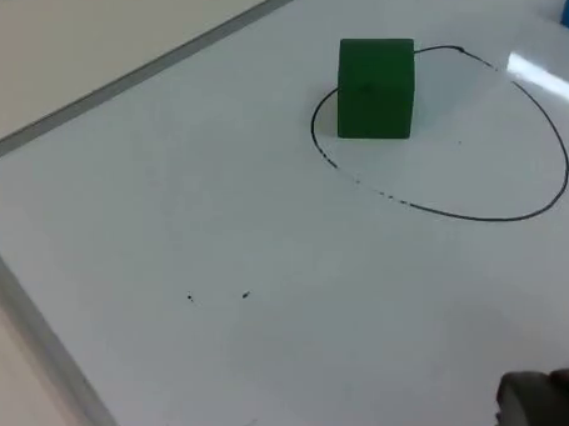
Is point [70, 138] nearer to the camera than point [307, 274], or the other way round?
point [307, 274]
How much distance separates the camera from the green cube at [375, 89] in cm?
50.9
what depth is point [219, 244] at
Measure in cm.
48.7
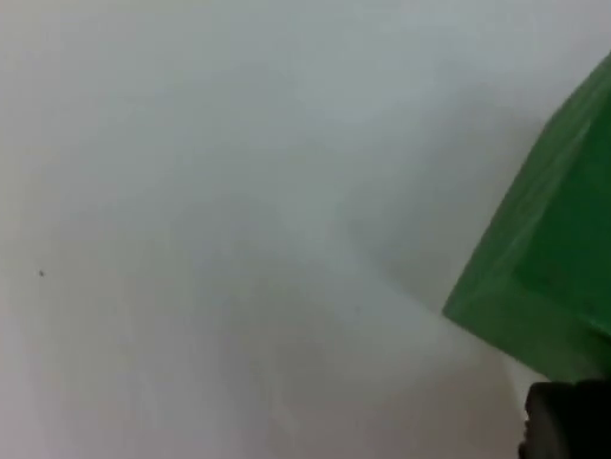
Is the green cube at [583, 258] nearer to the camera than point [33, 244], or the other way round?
green cube at [583, 258]
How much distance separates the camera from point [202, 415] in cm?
14.8
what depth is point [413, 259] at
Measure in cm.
15.6
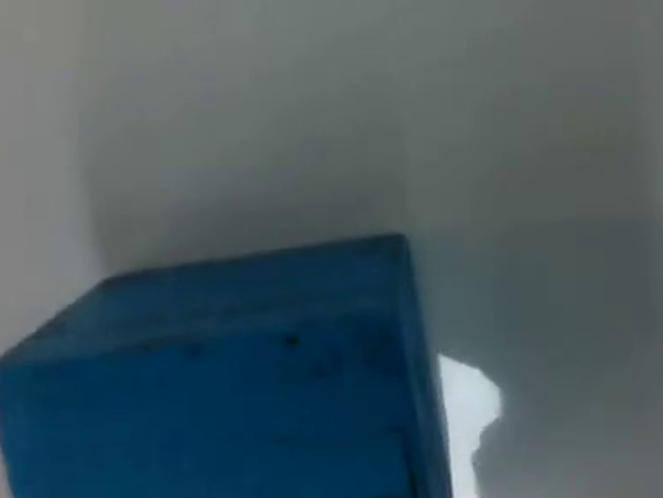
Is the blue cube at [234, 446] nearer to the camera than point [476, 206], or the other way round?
blue cube at [234, 446]
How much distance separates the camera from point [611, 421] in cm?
16.8
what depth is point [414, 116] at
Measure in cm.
16.4
